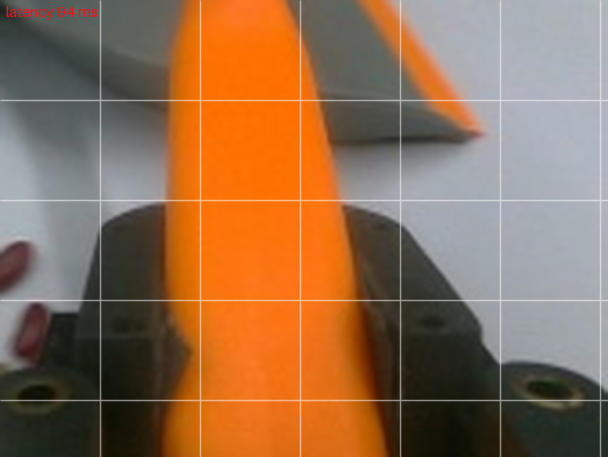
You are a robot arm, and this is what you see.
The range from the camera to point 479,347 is 3.1 in.
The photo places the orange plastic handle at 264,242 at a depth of 3.4 in.
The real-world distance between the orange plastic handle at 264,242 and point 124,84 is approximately 6.2 in.
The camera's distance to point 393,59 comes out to 10.5 in.
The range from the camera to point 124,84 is 9.0 in.
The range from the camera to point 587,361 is 8.0 in.
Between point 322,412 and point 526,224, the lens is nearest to point 322,412.
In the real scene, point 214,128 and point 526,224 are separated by 6.2 in, point to point.
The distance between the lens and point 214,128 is 3.6 in.
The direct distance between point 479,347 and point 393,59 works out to 7.9 in.
